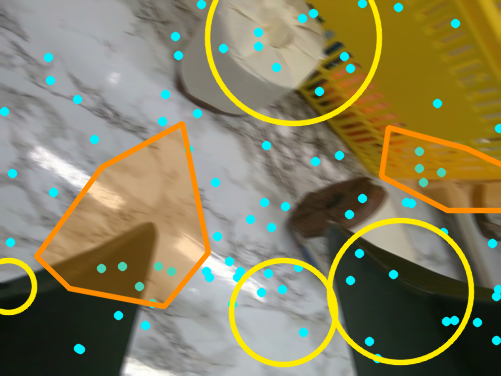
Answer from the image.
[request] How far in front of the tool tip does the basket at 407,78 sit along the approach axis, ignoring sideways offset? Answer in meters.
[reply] Roughly 0.204 metres.
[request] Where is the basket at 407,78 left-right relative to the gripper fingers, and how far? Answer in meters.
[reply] Right: 0.163 metres.
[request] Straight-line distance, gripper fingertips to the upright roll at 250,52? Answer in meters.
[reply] Roughly 0.170 metres.
